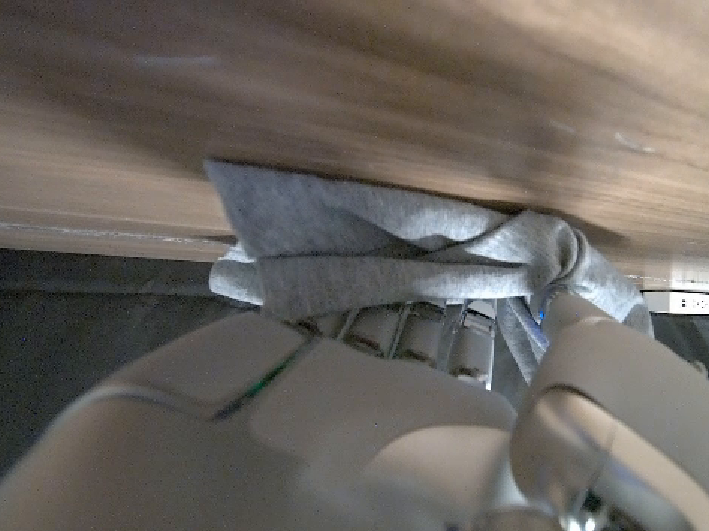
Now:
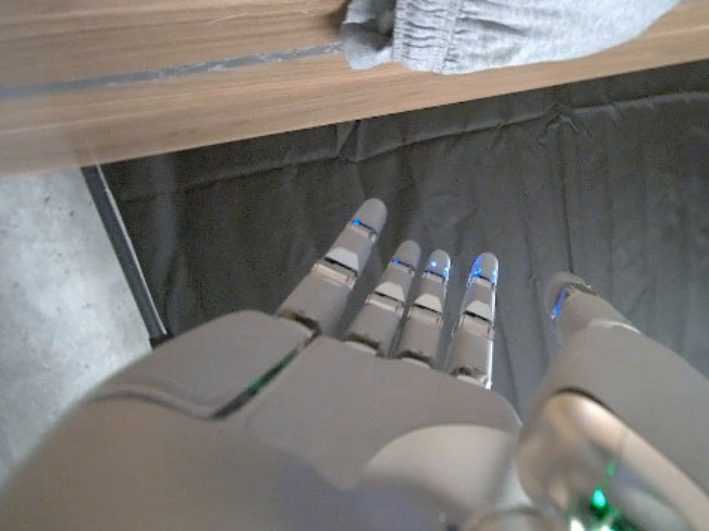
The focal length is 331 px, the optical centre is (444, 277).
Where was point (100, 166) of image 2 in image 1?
out of view
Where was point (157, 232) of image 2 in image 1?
out of view
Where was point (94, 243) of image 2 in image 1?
out of view
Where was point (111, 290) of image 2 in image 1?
out of view
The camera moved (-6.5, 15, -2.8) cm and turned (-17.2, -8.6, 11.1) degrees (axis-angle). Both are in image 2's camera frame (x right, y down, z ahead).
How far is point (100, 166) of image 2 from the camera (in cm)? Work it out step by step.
In image 1: out of view, so can't triangulate
Depth by eye ≈ 50.4 cm
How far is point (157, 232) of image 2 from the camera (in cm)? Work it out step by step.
In image 1: out of view, so can't triangulate
Depth by eye ≈ 53.3 cm
